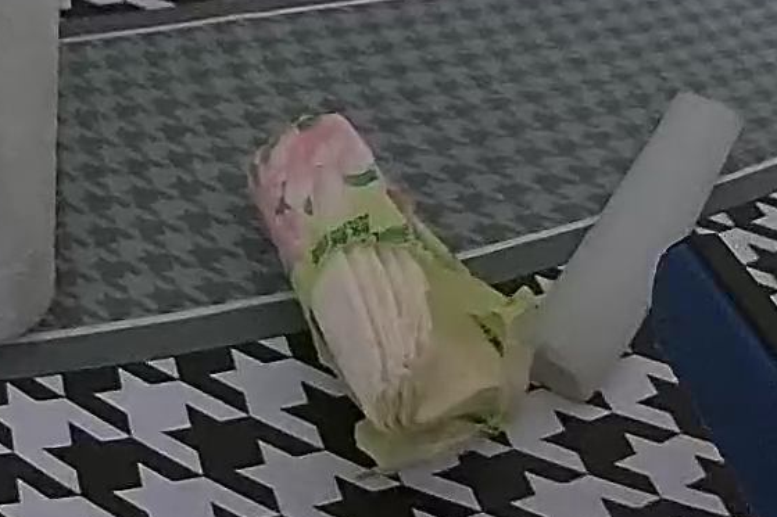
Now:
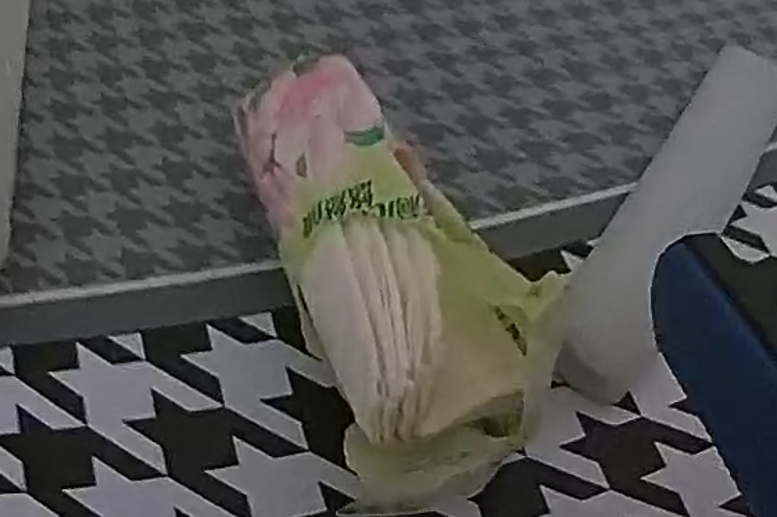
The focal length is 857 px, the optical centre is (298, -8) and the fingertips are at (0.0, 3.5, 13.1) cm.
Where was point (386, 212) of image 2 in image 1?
[381, 239]
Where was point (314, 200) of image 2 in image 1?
[320, 233]
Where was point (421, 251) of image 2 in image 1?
[412, 270]
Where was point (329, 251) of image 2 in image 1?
[335, 274]
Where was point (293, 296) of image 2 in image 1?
[306, 320]
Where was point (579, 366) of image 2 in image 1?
[552, 367]
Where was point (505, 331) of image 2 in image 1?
[486, 339]
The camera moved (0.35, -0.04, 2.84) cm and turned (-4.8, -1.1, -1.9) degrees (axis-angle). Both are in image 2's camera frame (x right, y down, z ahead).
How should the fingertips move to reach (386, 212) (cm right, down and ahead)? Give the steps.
In image 1: (381, 239)
Lens distortion: too large to triangulate
Estimated depth ~ 12.6 cm
Right of the camera = (x - centre x) * depth / focal length = (386 - 298) * 12.6 / 857 = 1.3 cm
Down from the camera = (y - centre y) * depth / focal length = (212 - (-8)) * 12.6 / 857 = 3.2 cm
Offset = (right, down, depth) - fingertips = (1.3, 3.2, 12.6) - (0.0, 3.5, 13.1) = (1.3, -0.3, -0.5) cm
Between the fingers? yes
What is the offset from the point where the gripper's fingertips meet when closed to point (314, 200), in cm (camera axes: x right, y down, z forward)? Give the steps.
In image 1: (320, 233)
Lens distortion: too large to triangulate
Estimated depth ~ 13.3 cm
Right of the camera = (x - centre x) * depth / focal length = (314 - 298) * 13.3 / 857 = 0.2 cm
Down from the camera = (y - centre y) * depth / focal length = (200 - (-8)) * 13.3 / 857 = 3.2 cm
Offset = (right, down, depth) - fingertips = (0.2, 3.2, 13.3) - (0.0, 3.5, 13.1) = (0.2, -0.3, 0.2) cm
Between the fingers? yes
